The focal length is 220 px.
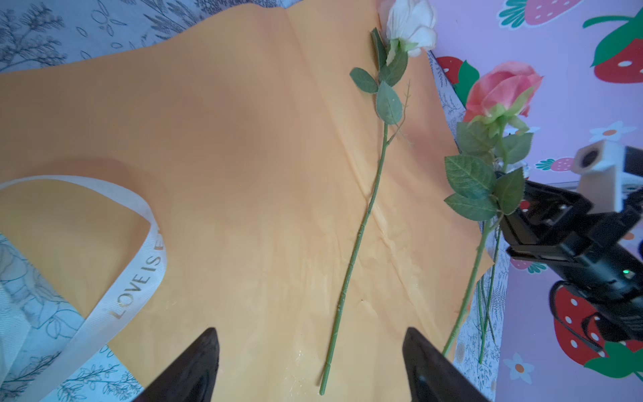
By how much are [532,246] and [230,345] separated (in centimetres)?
29.5

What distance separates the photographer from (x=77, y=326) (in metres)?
0.150

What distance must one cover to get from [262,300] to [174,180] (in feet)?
0.422

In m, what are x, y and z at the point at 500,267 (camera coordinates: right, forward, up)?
(0.509, 0.607, -0.145)

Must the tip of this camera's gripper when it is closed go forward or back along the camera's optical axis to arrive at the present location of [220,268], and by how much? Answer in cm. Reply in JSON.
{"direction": "forward", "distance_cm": 10.6}

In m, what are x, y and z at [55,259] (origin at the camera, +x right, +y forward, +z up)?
(-0.166, 0.144, -0.029)

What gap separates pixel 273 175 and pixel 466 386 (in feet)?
0.666

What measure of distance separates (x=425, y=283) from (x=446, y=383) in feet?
1.203

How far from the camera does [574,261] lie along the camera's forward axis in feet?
0.620

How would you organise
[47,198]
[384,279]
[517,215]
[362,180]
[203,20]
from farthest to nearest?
[384,279], [362,180], [517,215], [203,20], [47,198]

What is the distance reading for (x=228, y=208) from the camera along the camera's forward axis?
0.205m

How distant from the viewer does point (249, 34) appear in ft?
0.715

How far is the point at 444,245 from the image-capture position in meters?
0.429

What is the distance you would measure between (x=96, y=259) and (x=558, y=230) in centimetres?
38.2

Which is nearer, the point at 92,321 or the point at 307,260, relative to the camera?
the point at 92,321

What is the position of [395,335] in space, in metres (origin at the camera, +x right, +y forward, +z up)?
(0.124, 0.339, -0.178)

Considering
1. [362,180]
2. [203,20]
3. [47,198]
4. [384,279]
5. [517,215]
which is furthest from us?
[384,279]

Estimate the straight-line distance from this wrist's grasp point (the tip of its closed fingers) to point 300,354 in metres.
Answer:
0.180

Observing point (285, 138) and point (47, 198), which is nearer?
point (47, 198)

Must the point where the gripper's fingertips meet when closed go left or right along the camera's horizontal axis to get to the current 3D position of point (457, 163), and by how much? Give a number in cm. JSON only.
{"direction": "right", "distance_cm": 15.5}

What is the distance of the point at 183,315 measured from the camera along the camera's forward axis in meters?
0.183

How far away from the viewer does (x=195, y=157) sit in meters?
0.190

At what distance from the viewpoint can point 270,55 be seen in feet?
0.755

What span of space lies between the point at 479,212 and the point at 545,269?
0.606 meters

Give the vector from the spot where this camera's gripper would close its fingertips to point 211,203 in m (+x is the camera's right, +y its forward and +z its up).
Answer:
(-0.089, 0.103, 0.056)

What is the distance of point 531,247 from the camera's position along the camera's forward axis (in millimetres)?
213

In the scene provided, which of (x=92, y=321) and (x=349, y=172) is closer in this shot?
(x=92, y=321)
